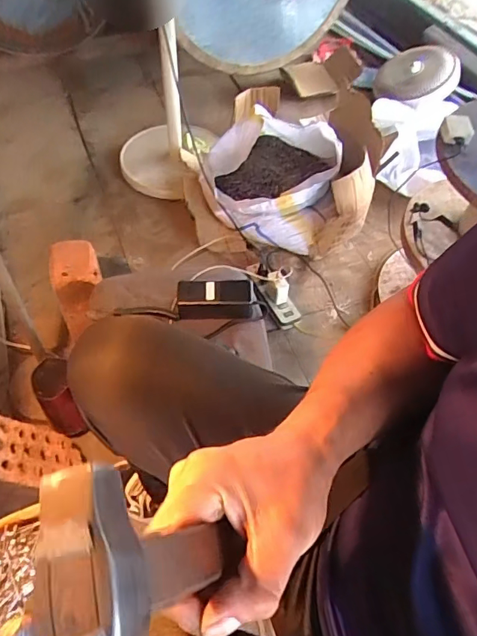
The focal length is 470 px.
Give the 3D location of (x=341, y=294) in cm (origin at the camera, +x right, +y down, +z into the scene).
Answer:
(25.4, -5.9, 116.7)

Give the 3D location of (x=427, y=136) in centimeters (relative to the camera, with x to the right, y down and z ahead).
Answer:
(54.8, -52.6, 137.8)

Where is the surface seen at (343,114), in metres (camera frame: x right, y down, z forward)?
(0.311, -0.605, 1.412)

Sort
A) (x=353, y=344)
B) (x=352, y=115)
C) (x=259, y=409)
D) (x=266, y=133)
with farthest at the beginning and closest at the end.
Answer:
(x=352, y=115), (x=266, y=133), (x=259, y=409), (x=353, y=344)

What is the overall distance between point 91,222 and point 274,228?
490 millimetres

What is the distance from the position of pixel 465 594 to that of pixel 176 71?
1415mm

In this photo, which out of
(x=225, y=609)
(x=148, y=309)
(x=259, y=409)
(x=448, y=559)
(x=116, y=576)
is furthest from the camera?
(x=148, y=309)

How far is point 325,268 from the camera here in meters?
1.21

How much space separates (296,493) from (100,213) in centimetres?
116.0

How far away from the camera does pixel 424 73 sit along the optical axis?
4.817 feet

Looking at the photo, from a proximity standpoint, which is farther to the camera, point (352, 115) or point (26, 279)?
point (352, 115)

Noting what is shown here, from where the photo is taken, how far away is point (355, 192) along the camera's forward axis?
107.5 cm

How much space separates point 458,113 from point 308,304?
0.50m

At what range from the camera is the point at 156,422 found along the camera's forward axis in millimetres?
448

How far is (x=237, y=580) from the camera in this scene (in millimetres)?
232

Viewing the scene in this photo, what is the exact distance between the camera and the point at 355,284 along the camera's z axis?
118.0 centimetres

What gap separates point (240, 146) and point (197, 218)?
22.2 cm

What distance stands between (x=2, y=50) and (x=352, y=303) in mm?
1426

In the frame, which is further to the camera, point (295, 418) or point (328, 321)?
point (328, 321)

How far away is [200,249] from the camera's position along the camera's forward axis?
1.20 m

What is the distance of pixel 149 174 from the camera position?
134.7 cm

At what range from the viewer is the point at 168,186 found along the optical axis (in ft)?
4.43

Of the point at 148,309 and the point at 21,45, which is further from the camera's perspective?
the point at 21,45
